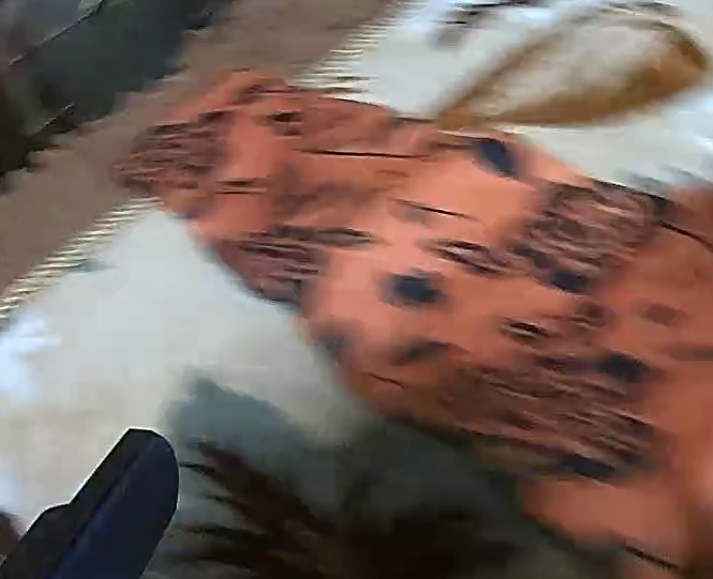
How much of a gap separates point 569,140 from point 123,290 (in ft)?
0.738

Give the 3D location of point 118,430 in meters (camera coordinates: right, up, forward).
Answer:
(-0.094, -0.056, 0.243)

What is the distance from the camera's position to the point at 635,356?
0.201 meters

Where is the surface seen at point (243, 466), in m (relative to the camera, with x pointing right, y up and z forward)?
(-0.040, -0.062, 0.223)

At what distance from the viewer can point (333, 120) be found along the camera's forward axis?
35.6cm

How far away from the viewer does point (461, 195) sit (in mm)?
293

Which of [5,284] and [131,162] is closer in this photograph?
[5,284]

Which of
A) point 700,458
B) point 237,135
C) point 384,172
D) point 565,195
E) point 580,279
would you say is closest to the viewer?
point 700,458

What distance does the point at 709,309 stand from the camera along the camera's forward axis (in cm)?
19.8

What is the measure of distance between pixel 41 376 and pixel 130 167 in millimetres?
149

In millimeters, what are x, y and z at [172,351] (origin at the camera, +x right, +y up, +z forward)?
(-77, -26, 267)

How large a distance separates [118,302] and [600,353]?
21.1 centimetres

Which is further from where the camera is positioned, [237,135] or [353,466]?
[237,135]

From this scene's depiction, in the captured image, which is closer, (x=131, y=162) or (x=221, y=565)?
(x=221, y=565)

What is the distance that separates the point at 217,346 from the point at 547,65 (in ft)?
0.731

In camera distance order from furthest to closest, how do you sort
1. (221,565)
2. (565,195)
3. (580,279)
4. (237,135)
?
(237,135)
(565,195)
(580,279)
(221,565)

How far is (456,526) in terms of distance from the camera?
0.190 metres

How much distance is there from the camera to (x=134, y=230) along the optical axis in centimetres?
32.9

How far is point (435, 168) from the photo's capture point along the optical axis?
1.015ft

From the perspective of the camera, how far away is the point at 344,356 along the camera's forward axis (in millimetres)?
248

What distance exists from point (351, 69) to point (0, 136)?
514 millimetres

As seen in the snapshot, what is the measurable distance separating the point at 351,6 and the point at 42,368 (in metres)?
0.317

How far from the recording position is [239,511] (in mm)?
210
